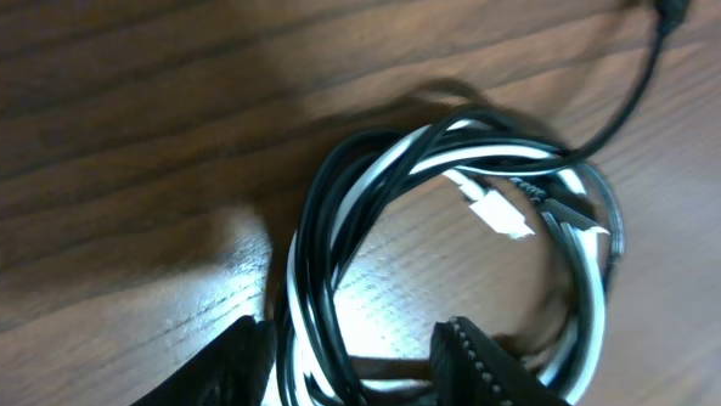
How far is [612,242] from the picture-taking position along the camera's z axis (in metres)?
0.172

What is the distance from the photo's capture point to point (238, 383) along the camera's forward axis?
2.49 inches

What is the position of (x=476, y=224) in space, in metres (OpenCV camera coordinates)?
(0.042, 0.008, 0.144)

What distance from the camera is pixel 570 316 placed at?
0.167m

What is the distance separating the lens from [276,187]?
0.114 metres

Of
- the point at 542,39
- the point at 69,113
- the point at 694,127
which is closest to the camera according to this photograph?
the point at 69,113

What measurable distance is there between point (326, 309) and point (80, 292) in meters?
0.065

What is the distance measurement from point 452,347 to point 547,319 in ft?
0.372

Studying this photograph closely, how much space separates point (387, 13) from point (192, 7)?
5.3 cm

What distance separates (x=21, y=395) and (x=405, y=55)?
142mm

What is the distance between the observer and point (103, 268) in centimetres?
10.2

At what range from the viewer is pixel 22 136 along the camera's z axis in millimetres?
90

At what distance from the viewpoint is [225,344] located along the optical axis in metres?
0.072

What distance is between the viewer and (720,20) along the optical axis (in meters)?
0.166

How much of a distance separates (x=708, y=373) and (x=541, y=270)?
163mm

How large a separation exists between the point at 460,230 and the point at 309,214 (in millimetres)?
59

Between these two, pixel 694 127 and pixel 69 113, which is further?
pixel 694 127

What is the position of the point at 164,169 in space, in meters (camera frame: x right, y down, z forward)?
(-0.051, -0.009, 0.102)

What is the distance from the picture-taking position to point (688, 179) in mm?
184

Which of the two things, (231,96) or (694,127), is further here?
(694,127)

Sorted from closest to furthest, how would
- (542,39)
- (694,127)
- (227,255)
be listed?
(227,255) < (542,39) < (694,127)

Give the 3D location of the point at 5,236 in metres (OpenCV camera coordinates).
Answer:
(-0.086, 0.008, 0.093)

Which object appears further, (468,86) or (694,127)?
(694,127)
